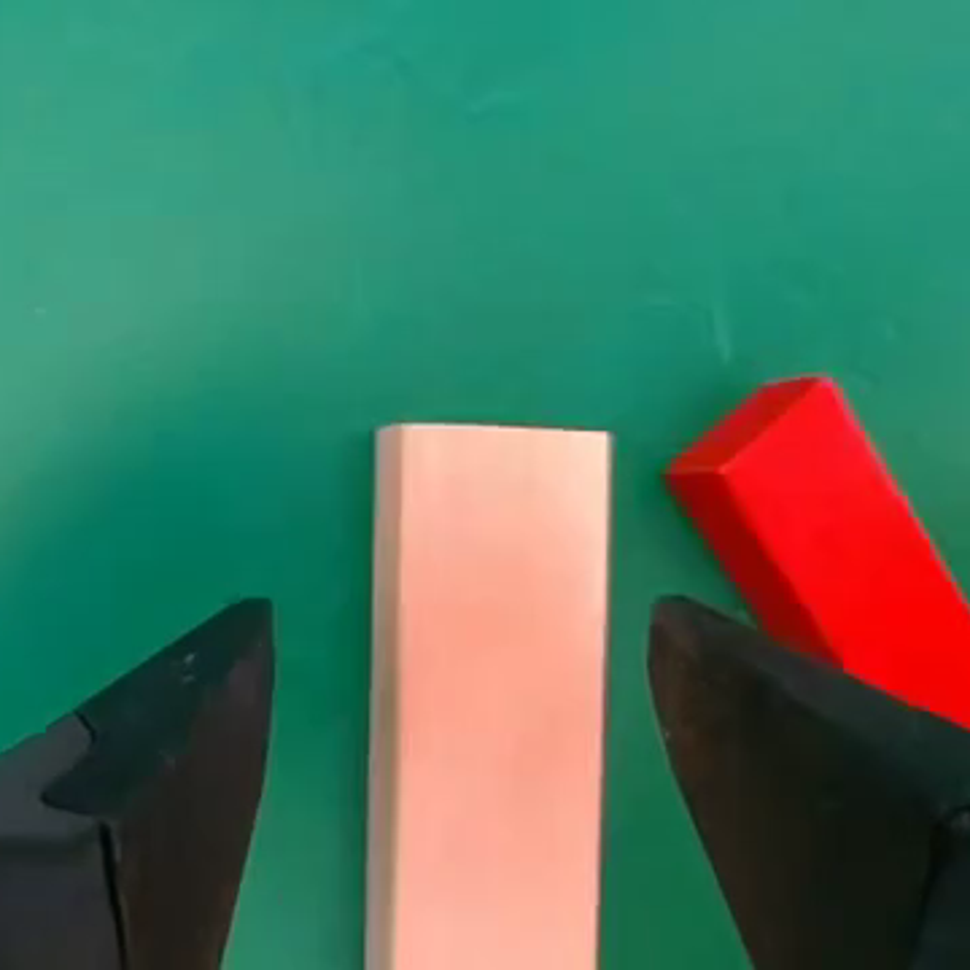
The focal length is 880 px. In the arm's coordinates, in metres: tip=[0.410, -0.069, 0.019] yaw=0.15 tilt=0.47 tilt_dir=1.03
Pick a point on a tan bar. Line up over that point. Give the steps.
Tan bar: at (491, 672)
Going straight down, the gripper lands at: (449, 642)
Error right in the picture ≈ 0.005 m
Error up in the picture ≈ -0.004 m
Picture right, in the arm's axes = (cos(yaw), sin(yaw)) = (cos(0.15), sin(0.15)) = (0.989, 0.149)
Picture up, in the arm's axes = (-sin(yaw), cos(yaw)) = (-0.149, 0.989)
Move = error right × picture right + error up × picture up = 0.005 × (0.989, 0.149) + (-0.004) × (-0.149, 0.989) = (0.006, -0.003) m
Target = tip + move = (0.410, -0.069) + (0.006, -0.003) = (0.416, -0.072) m
Distance to move = √(0.006² + (-0.003)²) = 0.007 m
Already lined up (within 0.02 m)? 0.007 < 0.02, so yes
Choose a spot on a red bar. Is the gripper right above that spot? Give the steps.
Red bar: at (844, 551)
Going straight down, the gripper lands at: (449, 642)
Error right in the picture ≈ 0.061 m
Error up in the picture ≈ 0.011 m
Picture right, in the arm's axes = (cos(yaw), sin(yaw)) = (cos(0.15), sin(0.15)) = (0.989, 0.149)
Picture up, in the arm's axes = (-sin(yaw), cos(yaw)) = (-0.149, 0.989)
Move = error right × picture right + error up × picture up = 0.061 × (0.989, 0.149) + 0.011 × (-0.149, 0.989) = (0.059, 0.020) m
Target = tip + move = (0.410, -0.069) + (0.059, 0.020) = (0.469, -0.049) m
Distance to move = √(0.059² + 0.020²) = 0.062 m
Lined up (within 0.02 m)? 0.062 ≥ 0.02, so no
